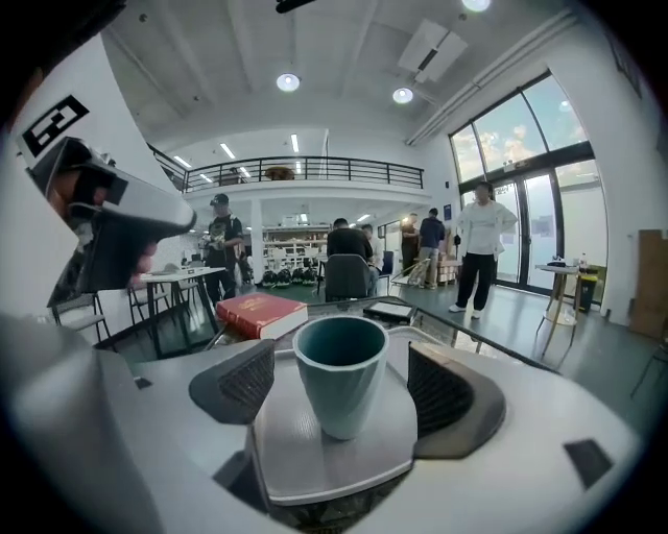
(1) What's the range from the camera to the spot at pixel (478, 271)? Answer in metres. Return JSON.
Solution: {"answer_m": 1.55}
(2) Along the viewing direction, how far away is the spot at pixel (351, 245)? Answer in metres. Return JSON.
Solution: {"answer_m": 1.62}
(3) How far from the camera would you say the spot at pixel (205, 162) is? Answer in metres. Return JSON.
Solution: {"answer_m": 4.88}
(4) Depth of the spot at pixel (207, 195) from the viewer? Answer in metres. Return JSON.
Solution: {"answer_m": 3.28}
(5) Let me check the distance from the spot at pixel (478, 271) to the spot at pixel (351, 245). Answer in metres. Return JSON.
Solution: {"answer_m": 1.62}
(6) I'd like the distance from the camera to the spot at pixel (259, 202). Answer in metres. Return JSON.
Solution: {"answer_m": 3.61}
